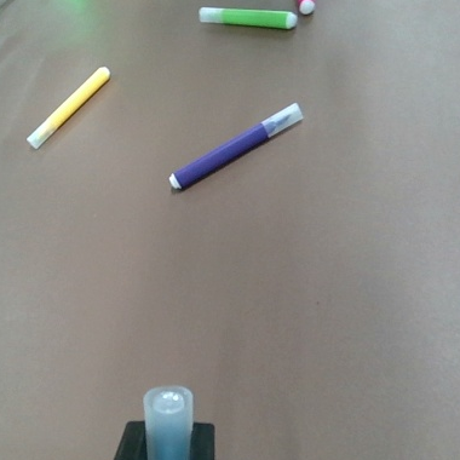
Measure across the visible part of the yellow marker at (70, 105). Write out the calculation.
Physical size ≈ 13.3 cm
Edges: (30, 144), (108, 69)
Size in pixels = √((108 − 30)² + (144 − 69)²) = 108 px
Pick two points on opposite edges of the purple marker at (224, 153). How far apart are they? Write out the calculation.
Physical size ≈ 13.2 cm
Edges: (172, 184), (299, 109)
Size in pixels = √((299 − 172)² + (184 − 109)²) = 147 px
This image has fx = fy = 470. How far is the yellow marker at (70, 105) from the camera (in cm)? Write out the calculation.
Depth = focal length × physical size ÷ size in pixels = 470 × 13.3 ÷ 108 = 57.9 cm
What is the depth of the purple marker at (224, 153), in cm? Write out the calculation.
Depth = focal length × physical size ÷ size in pixels = 470 × 13.2 ÷ 147 = 42.2 cm
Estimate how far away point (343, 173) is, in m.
0.37
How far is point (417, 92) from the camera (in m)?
0.39
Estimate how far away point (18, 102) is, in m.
0.64
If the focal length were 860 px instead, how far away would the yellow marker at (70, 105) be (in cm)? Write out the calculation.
Depth = focal length × physical size ÷ size in pixels = 860 × 13.3 ÷ 108 = 105.9 cm
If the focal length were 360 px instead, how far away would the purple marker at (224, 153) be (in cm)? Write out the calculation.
Depth = focal length × physical size ÷ size in pixels = 360 × 13.2 ÷ 147 = 32.3 cm
